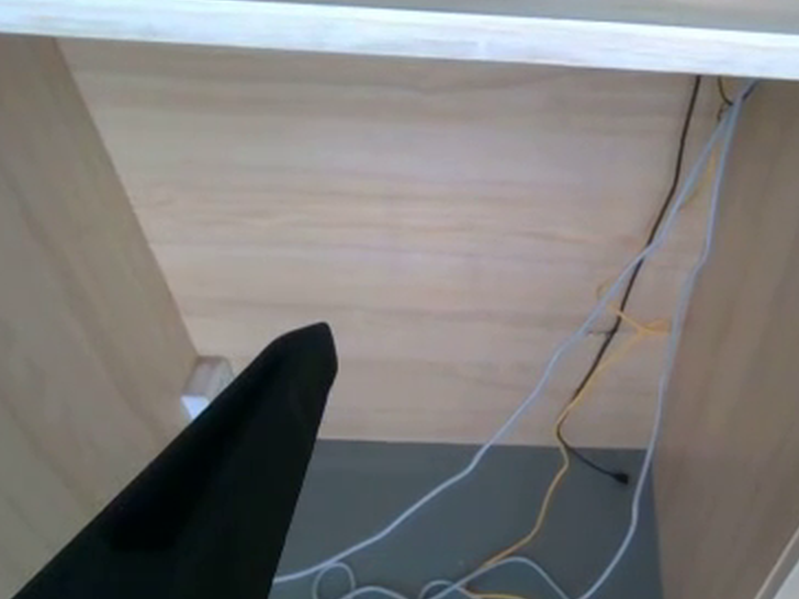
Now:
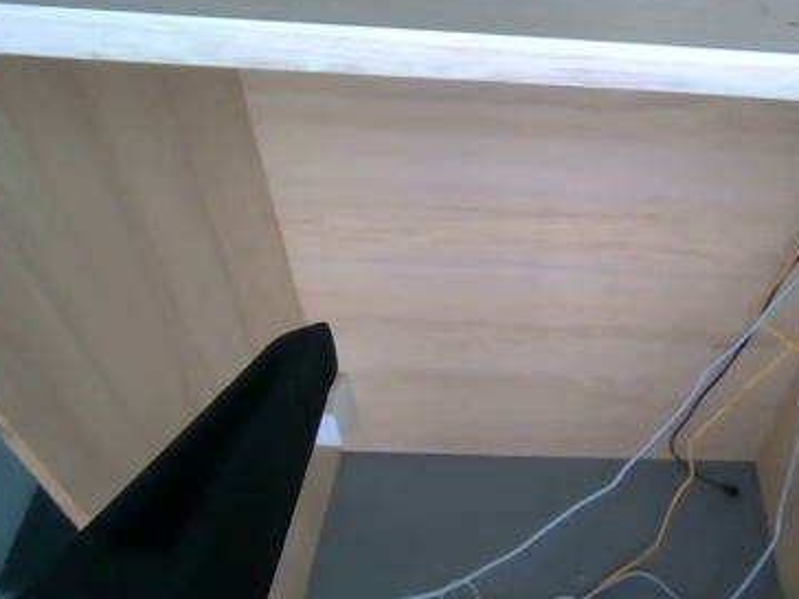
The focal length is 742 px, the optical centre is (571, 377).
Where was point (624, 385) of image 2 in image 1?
[503, 370]
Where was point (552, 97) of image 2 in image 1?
[377, 78]
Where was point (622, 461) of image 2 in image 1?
[514, 449]
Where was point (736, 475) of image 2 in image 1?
[625, 462]
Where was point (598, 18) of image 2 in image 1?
out of view
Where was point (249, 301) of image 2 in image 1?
[86, 279]
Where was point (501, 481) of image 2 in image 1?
[391, 466]
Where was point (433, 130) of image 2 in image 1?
[266, 111]
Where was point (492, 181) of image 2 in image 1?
[333, 162]
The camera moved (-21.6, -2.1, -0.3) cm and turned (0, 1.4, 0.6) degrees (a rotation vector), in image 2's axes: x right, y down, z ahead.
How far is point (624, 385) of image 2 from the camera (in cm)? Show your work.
Same point in image 1: (503, 370)
Lens distortion: small
With the camera's turn undone = (503, 370) rotated by (0, -1.4, -0.6) degrees = (485, 371)
Disparity in x = 485 - 624 = -139 px
Pixels from centre = 485 - 571 = -86 px
Depth = (focal length · move right - pixels from centre · move ahead) / disparity = (742 · (-21.6) - (-86) · (-0.3)) / (-139) = (-16027.2 - 25.8) / (-139) = -16053 / (-139) = 115.5 cm
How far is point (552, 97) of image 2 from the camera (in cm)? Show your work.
Same point in image 1: (377, 78)
Lens distortion: small
With the camera's turn undone = (377, 78) rotated by (0, -1.4, -0.6) degrees = (354, 78)
Disparity in x = 354 - 552 = -198 px
Pixels from centre = 354 - 571 = -217 px
Depth = (focal length · move right - pixels from centre · move ahead) / disparity = (742 · (-21.6) - (-217) · (-0.3)) / (-198) = (-16027.2 - 65.1) / (-198) = -16092.3 / (-198) = 81.3 cm
